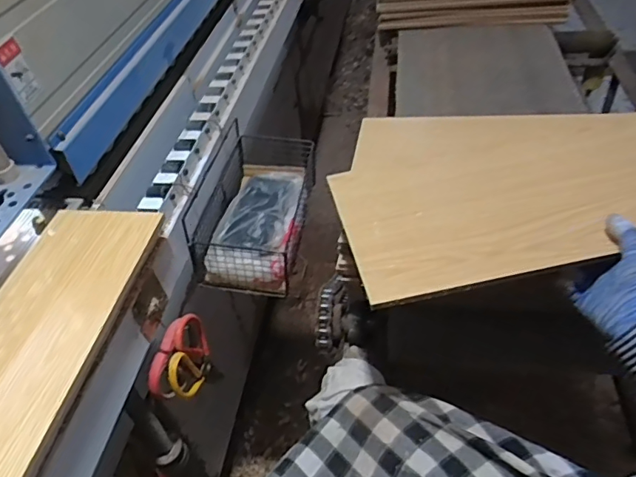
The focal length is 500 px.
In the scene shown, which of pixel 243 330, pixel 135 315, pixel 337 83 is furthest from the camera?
pixel 337 83

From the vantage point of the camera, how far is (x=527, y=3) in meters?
1.47

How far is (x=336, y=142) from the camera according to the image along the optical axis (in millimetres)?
2327

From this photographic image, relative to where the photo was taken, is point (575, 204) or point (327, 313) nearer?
point (575, 204)

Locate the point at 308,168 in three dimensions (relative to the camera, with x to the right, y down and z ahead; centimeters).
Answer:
(-1.8, -12.3, 86.6)

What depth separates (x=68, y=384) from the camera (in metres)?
0.43

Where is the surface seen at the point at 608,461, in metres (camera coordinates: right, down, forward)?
(0.706, 0.544, 1.250)

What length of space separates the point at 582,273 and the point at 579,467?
200mm

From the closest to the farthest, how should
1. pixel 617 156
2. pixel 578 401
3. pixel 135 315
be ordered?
1. pixel 135 315
2. pixel 617 156
3. pixel 578 401

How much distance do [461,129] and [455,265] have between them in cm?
30.7

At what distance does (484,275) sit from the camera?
1.740 feet

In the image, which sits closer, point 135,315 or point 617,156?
point 135,315

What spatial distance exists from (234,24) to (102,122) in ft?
1.89

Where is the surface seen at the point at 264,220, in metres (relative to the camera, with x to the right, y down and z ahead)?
(-0.081, -0.028, 0.743)

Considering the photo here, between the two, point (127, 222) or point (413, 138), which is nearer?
point (127, 222)

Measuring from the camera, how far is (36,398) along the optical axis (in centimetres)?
42.1

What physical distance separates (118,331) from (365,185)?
1.170ft

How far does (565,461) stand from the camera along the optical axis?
0.53 meters

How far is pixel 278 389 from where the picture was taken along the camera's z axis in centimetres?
144.9

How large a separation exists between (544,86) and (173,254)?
960mm

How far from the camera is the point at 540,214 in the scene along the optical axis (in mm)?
600

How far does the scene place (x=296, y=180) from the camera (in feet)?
2.82

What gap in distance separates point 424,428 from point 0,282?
19.81 inches
